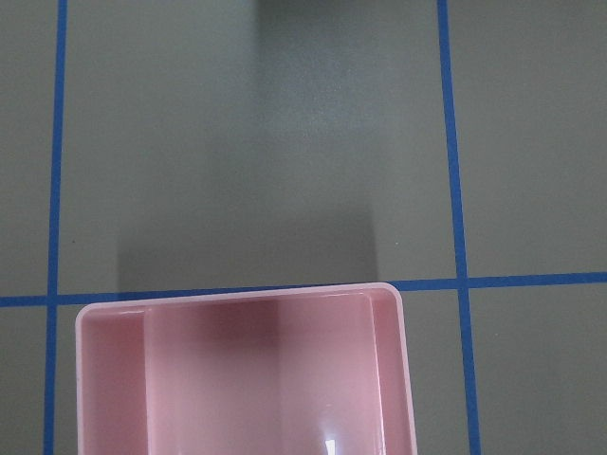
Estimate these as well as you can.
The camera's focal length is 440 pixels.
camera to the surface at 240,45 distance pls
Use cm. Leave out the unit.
46.0
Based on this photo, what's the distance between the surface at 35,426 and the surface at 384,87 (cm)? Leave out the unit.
48.3
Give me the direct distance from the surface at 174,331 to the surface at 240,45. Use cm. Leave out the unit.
30.0
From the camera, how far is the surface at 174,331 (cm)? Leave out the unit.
42.9
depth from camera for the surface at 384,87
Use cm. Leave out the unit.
44.8
